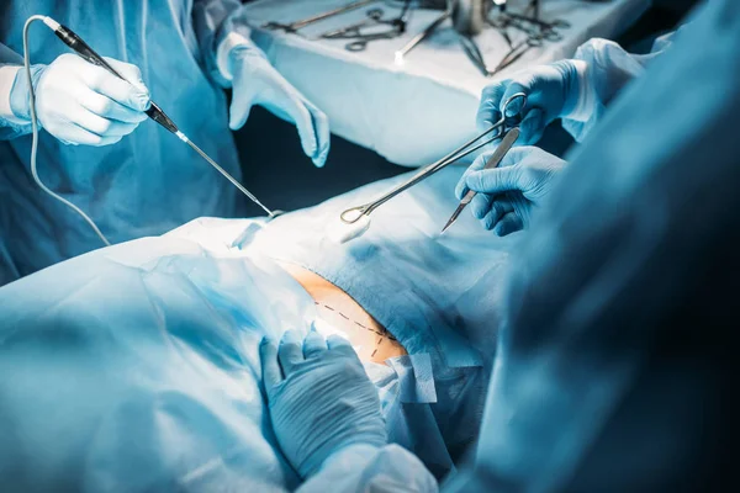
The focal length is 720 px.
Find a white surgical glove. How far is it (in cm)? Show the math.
Location: (85, 100)
Edge pixels: (11, 94), (147, 106)
Size in pixels = √((147 − 11)² + (106 − 94)²) = 137 px
True size ≈ 15.3 cm
Depth = focal length × true size ÷ size in pixels = 720 × 15.3 ÷ 137 = 80.4 cm
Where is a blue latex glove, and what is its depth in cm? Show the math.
Location: (318, 398)
Edge pixels: (287, 330), (342, 449)
Size in pixels = √((342 − 287)² + (449 − 330)²) = 131 px
True size ≈ 12.6 cm
Depth = focal length × true size ÷ size in pixels = 720 × 12.6 ÷ 131 = 69.3 cm
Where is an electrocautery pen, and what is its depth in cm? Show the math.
Location: (152, 109)
Edge pixels: (46, 17), (270, 215)
Size in pixels = √((270 − 46)² + (215 − 17)²) = 299 px
True size ≈ 31.9 cm
Depth = focal length × true size ÷ size in pixels = 720 × 31.9 ÷ 299 = 76.8 cm
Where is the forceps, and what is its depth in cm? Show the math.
Location: (440, 164)
Edge pixels: (342, 221), (524, 105)
Size in pixels = √((524 − 342)² + (221 − 105)²) = 216 px
True size ≈ 27.4 cm
Depth = focal length × true size ÷ size in pixels = 720 × 27.4 ÷ 216 = 91.3 cm
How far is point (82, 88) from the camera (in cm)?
79.7
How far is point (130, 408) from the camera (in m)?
0.61
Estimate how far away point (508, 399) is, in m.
0.49
